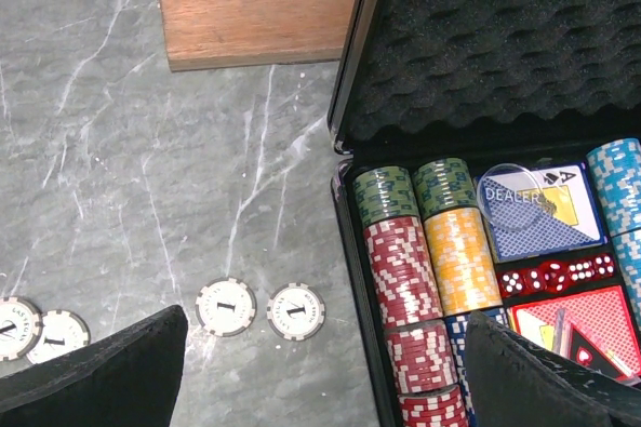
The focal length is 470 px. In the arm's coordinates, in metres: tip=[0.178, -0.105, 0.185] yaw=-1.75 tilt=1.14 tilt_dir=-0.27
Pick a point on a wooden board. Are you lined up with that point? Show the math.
Wooden board: at (223, 32)
Spot straight below the gripper: (287, 349)
Error right in the picture ≈ -0.058 m
Error up in the picture ≈ 0.232 m
Picture right, in the arm's axes = (cos(yaw), sin(yaw)) = (cos(-1.75), sin(-1.75)) = (-0.178, -0.984)
Picture up, in the arm's axes = (-sin(yaw), cos(yaw)) = (0.984, -0.178)
Move = error right · picture right + error up · picture up = -0.058 · (-0.178, -0.984) + 0.232 · (0.984, -0.178) = (0.239, 0.016) m
Goal = tip + move = (0.178, -0.105) + (0.239, 0.016) = (0.417, -0.089) m
Distance to move = √(0.239² + 0.016²) = 0.240 m
Lined up (within 0.02 m)? 0.240 ≥ 0.02, so no
